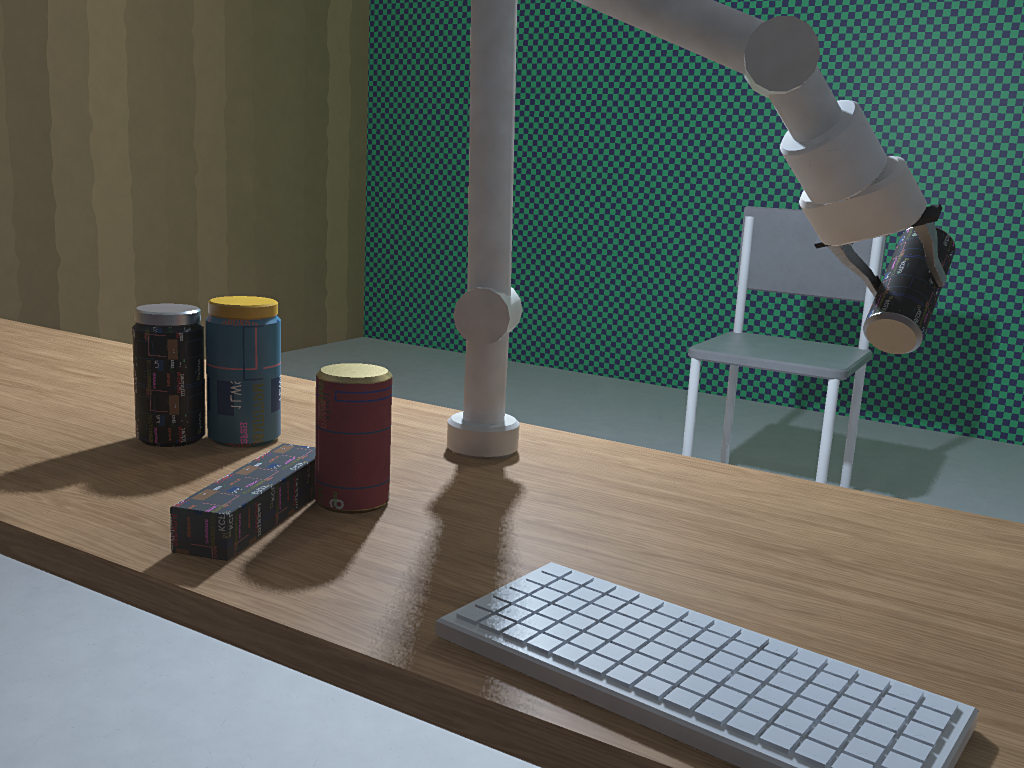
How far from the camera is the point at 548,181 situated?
176.16 inches

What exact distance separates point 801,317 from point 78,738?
3.210 m

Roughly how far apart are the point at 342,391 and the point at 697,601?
0.336 metres

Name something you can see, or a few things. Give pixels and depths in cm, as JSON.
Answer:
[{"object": "can", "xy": [353, 437], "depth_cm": 82.2}, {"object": "keyboard", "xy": [707, 678], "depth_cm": 56.4}]

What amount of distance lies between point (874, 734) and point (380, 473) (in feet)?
1.521

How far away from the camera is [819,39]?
378.3cm

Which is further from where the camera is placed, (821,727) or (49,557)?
(49,557)

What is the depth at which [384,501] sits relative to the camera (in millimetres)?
856

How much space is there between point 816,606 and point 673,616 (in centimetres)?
13.4

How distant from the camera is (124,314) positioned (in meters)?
3.831

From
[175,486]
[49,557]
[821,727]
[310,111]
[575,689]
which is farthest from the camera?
[310,111]

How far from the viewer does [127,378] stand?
128.8 cm

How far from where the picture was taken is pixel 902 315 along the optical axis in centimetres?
87.2

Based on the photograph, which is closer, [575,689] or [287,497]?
[575,689]

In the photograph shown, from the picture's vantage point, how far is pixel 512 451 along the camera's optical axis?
103.0 centimetres

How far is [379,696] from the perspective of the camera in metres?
0.600

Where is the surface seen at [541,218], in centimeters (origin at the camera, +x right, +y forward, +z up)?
(13.8, 452.4, 77.7)

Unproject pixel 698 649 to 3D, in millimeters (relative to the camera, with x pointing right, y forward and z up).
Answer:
(116, 597, -164)
